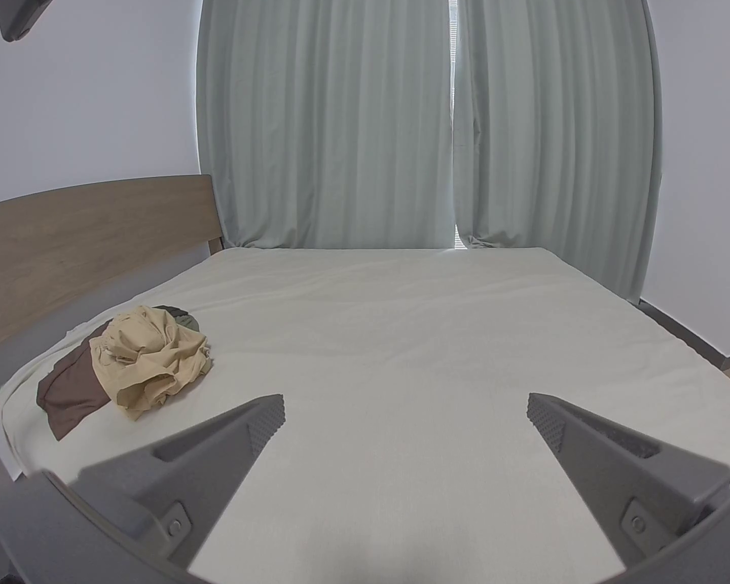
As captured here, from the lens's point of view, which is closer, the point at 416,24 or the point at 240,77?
the point at 416,24

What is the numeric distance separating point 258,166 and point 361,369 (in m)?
1.38

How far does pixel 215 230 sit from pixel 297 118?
0.83m

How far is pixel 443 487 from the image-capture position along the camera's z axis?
29.7 centimetres

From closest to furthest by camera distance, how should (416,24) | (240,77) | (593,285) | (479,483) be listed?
1. (479,483)
2. (593,285)
3. (416,24)
4. (240,77)

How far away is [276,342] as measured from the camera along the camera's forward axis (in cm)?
65.7

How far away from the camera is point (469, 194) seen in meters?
1.26

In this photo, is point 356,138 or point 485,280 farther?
point 356,138

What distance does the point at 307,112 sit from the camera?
4.056ft

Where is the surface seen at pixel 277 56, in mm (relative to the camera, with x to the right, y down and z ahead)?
(-545, -1278, 1114)

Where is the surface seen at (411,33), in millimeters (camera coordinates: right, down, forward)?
(189, -1316, 961)

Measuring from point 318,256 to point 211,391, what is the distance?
3.072ft

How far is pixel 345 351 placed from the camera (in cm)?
60.6

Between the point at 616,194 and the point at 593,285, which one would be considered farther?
the point at 616,194

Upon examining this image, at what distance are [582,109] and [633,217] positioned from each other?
727 millimetres

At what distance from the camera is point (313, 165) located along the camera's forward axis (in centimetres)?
138.2

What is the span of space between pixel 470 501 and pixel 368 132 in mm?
1459

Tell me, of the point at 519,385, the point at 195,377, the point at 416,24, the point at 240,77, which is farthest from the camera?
the point at 240,77

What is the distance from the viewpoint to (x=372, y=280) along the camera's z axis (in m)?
1.01

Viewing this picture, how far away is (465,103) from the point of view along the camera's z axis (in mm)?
1061

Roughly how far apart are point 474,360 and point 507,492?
0.29 m

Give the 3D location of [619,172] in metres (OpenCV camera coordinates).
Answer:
(1.425, -0.660, 0.968)

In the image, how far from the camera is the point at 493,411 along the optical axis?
396 mm
